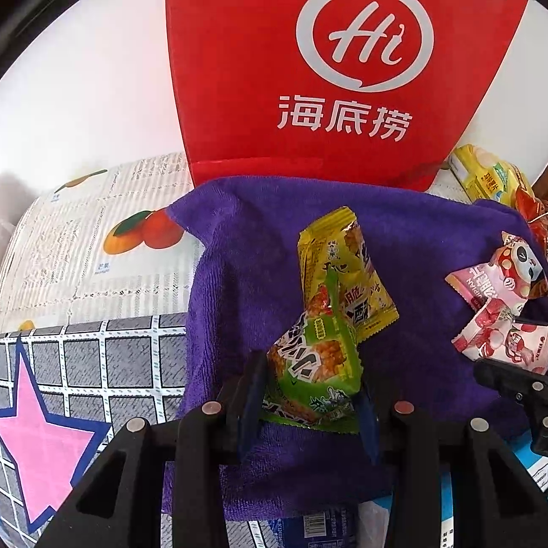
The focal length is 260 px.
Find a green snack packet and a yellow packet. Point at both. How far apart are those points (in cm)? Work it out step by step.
Green snack packet: pixel (314, 362), depth ≈ 10.0 cm
Yellow packet: pixel (333, 240), depth ≈ 13.4 cm
Offset across the image ≈ 5.6 cm
Depth offset = 13.4 - 10.0 = 3.4 cm
Distance = √(offset across the image² + depth offset²) = √(5.6² + 3.4²) = 6.6 cm
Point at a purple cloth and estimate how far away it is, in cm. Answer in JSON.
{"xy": [248, 221], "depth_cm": 16.0}
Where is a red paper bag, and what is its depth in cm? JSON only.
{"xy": [337, 90], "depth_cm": 12.6}
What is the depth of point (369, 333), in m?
0.163
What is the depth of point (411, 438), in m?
0.062
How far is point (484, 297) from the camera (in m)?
0.181
